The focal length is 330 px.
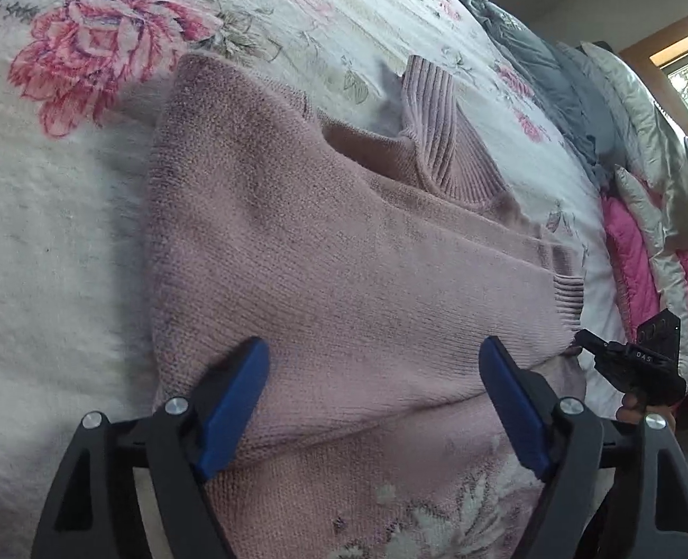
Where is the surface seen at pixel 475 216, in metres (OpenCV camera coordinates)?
(0.121, -0.058, 0.278)

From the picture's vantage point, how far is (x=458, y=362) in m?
0.212

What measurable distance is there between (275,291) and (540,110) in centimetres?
79.4

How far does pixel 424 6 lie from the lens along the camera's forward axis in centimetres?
45.4

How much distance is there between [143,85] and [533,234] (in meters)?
0.404

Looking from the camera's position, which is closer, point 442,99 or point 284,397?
point 284,397

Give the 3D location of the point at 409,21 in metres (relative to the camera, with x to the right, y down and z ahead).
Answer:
(0.081, -0.354, 0.336)

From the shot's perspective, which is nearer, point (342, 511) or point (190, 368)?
point (190, 368)

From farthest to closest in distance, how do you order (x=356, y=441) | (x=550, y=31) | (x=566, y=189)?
(x=550, y=31), (x=566, y=189), (x=356, y=441)

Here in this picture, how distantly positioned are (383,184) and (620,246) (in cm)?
85.0

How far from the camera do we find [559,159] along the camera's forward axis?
470 mm

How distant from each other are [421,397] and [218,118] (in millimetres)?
177

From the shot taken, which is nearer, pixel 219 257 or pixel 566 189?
pixel 219 257

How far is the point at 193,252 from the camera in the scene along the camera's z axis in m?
0.101

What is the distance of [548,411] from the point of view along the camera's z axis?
7.0 cm

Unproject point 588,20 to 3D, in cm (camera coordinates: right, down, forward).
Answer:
(138.5, -149.8, 99.9)

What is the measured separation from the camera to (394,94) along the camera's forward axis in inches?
10.14

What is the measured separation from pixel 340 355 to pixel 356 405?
0.083 ft

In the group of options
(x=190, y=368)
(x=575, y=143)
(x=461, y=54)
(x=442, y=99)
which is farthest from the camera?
(x=575, y=143)

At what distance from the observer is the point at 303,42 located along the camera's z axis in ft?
0.607

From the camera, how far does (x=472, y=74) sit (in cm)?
39.2

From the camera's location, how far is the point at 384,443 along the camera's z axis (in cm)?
15.5

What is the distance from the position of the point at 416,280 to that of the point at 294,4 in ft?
0.775
